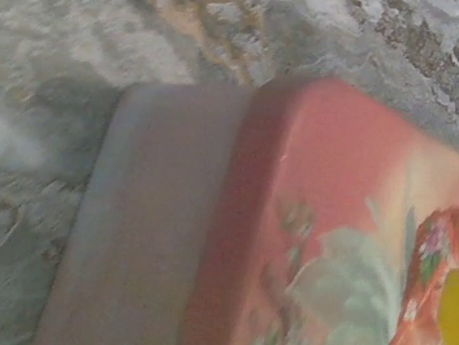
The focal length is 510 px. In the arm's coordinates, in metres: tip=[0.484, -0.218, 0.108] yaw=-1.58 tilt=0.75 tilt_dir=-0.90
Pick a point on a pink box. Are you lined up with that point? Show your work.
Pink box: at (269, 236)
Where the gripper would land, going straight down: (45, 216)
Error right in the image ≈ 0.017 m
Error up in the image ≈ 0.009 m (as if seen from straight overhead; perspective puts the point's pixel below the landing spot)
Image right, in the arm's axes = (cos(yaw), sin(yaw)) = (cos(-1.58), sin(-1.58)) = (-0.009, -1.000)
Image up, in the arm's axes = (-sin(yaw), cos(yaw)) = (1.000, -0.009)
Move = error right * image right + error up * image up = 0.017 * (-0.009, -1.000) + 0.009 * (1.000, -0.009) = (0.009, -0.017) m
Target = tip + move = (0.484, -0.218) + (0.009, -0.017) = (0.493, -0.235) m
Distance to move = sqrt(0.009^2 + (-0.017)^2) = 0.019 m
Lined up (within 0.02 m)? 0.019 < 0.02, so yes
